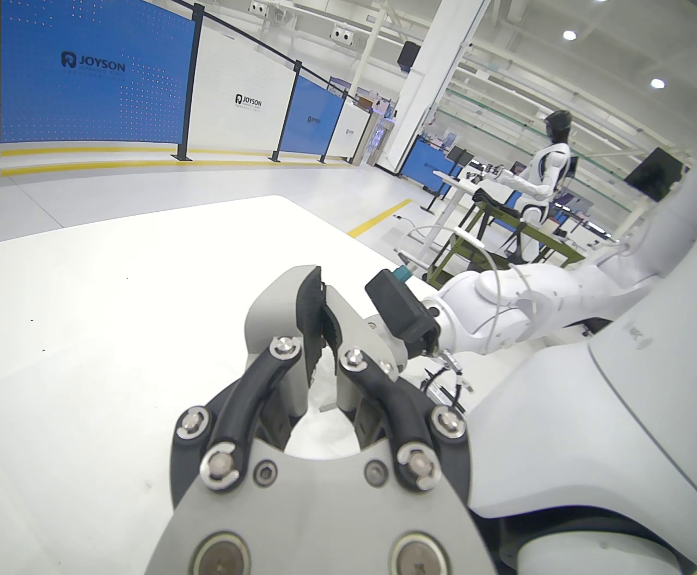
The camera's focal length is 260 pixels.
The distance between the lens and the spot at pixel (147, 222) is 0.481 meters.
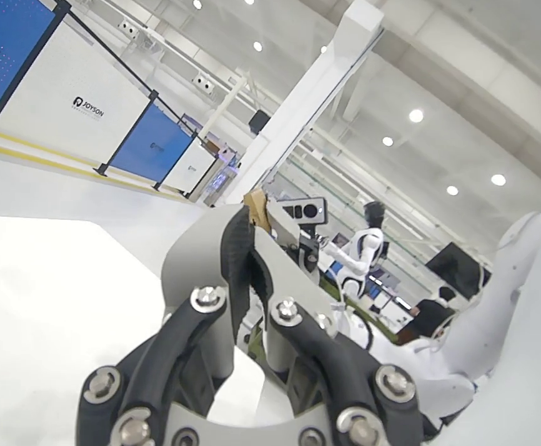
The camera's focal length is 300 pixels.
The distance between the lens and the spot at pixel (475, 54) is 5.578 meters.
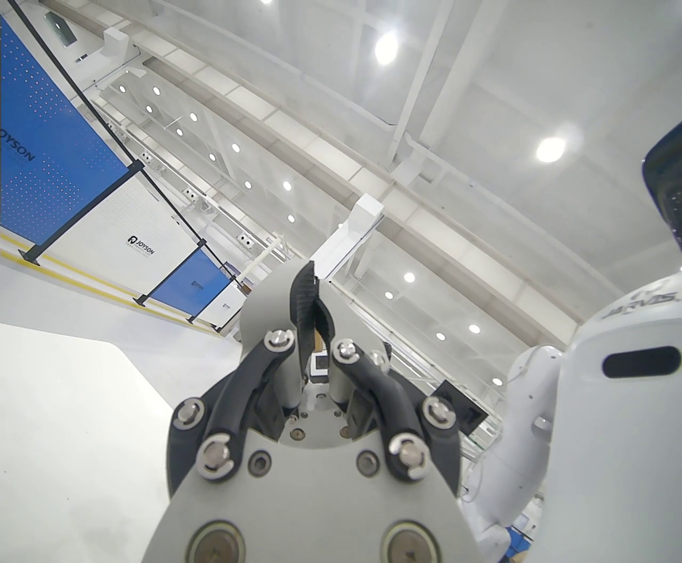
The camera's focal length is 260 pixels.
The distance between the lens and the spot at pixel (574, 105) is 2.693 meters.
